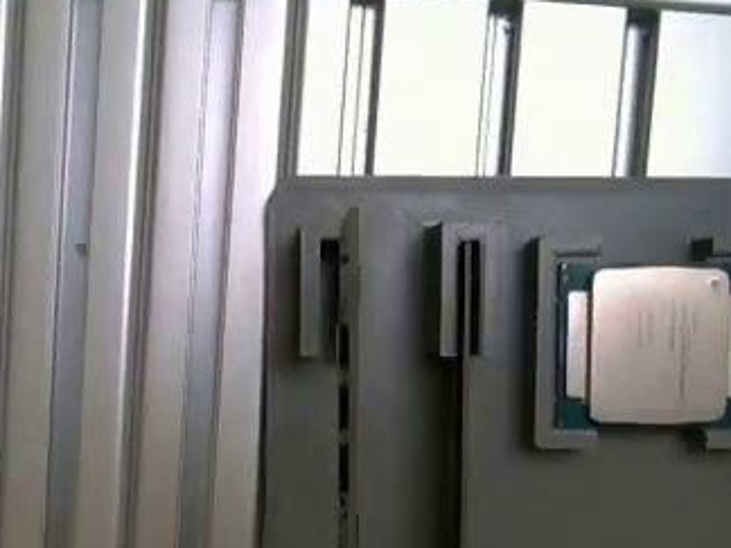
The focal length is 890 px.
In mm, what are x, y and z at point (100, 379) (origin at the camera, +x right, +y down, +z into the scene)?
(-77, 31, 251)

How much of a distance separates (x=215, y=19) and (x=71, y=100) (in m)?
0.05

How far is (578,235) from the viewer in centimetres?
25.7

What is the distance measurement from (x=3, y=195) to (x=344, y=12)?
11.2cm

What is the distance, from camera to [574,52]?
0.889 ft

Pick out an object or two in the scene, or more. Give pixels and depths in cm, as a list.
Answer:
- ram [346, 404]: 25.3 cm
- ribbed aluminium table [7, 393]: 24.8 cm

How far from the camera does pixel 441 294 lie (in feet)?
0.78

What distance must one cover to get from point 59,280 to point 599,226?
15.6 centimetres

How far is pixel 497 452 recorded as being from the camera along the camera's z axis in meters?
0.25

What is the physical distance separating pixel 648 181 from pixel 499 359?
2.60 inches

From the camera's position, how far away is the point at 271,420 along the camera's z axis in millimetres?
254

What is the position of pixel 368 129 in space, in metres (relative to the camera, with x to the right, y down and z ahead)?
(0.000, -0.041, 0.264)

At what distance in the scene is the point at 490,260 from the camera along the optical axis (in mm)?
237

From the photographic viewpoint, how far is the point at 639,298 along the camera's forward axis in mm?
247

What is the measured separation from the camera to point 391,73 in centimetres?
26.5
